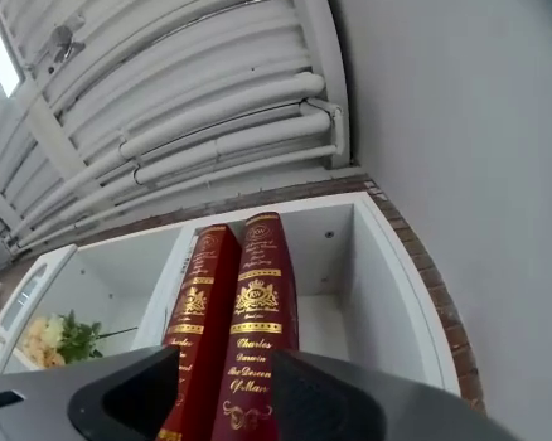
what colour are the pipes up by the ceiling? white
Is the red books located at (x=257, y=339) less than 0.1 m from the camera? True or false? False.
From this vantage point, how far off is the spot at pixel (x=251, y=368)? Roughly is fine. It's about 0.12 m away.
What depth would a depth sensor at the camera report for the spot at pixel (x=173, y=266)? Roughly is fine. Maybe 0.24 m.
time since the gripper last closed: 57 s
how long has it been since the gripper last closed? 57 s
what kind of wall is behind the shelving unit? a brick wall
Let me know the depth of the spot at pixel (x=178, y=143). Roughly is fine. I'd estimate 1.15 m.
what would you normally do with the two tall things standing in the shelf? read them
